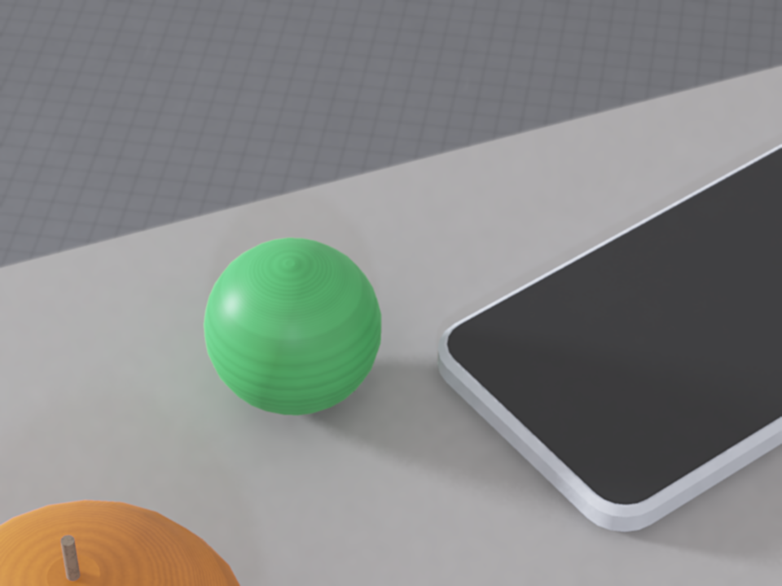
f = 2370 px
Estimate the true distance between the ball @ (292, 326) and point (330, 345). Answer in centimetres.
0.9 cm

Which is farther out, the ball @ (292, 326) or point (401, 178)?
Point (401, 178)

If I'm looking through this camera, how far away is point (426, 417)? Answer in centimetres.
54.0 cm

